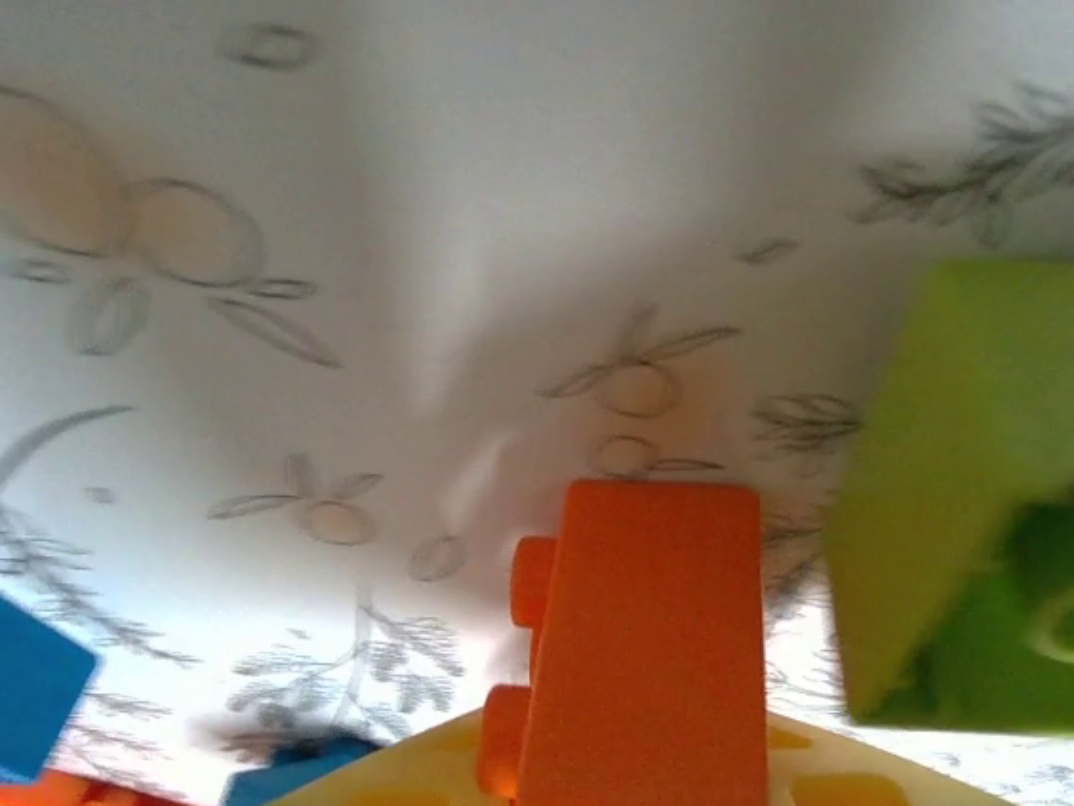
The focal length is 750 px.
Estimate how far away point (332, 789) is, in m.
0.070
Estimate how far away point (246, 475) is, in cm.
7.7
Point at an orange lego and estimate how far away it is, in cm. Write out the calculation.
Location: (642, 763)
Edges: (531, 698), (762, 694)
Size in pixels = √((762 − 531)² + (698 − 694)²) = 231 px
Actual size ≈ 1.9 cm
Depth = focal length × actual size ÷ size in pixels = 750 × 1.9 ÷ 231 = 6.2 cm
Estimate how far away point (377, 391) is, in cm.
6.6
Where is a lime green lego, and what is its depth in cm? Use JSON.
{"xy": [998, 399], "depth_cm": 4.5}
